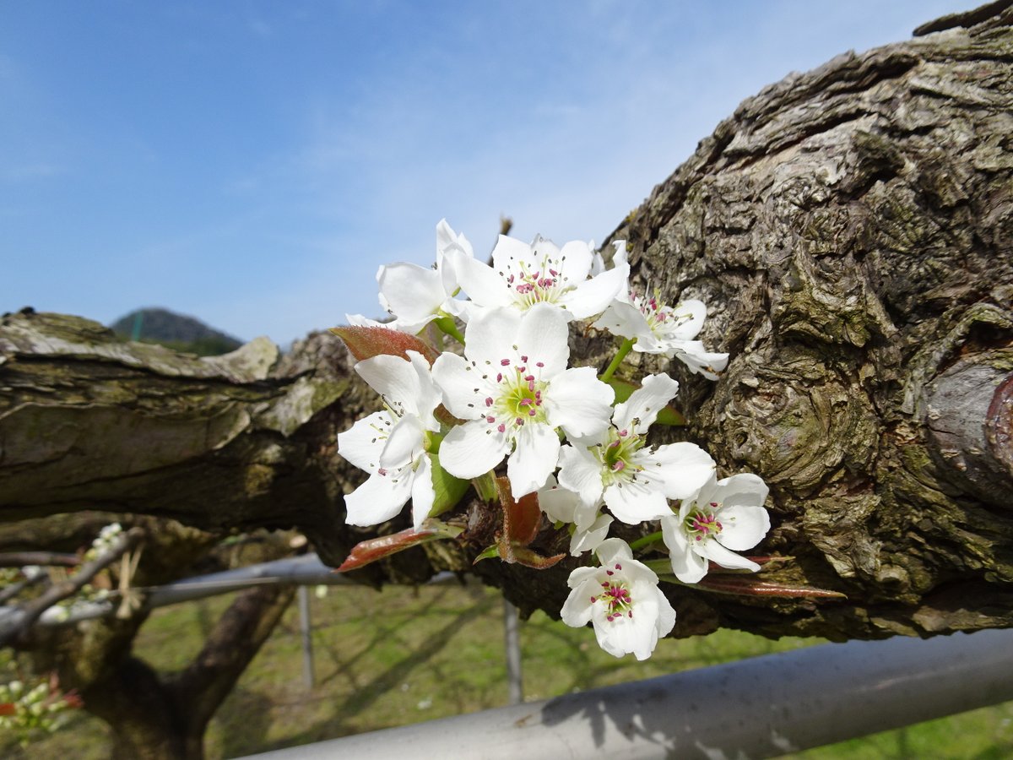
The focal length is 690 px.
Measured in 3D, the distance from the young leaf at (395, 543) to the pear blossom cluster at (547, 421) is 0.042 m.
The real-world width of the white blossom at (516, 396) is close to 0.035 m.
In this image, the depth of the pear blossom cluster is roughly 0.124 m.
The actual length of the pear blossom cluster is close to 0.091 m.
